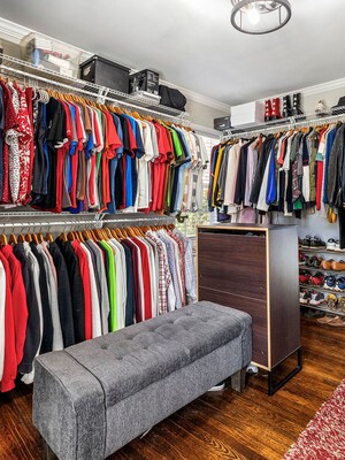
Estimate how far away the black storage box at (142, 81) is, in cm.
282.9
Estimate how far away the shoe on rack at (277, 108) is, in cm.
365.8
